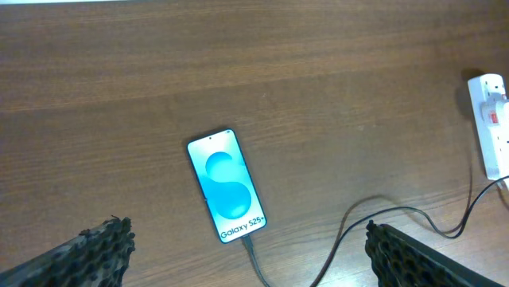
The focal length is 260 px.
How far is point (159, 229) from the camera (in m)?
0.37
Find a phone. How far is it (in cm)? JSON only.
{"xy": [223, 176], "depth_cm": 38.4}
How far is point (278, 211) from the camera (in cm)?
40.8
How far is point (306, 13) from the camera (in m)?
0.45
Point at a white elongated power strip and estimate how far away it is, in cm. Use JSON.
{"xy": [490, 103], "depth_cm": 48.9}
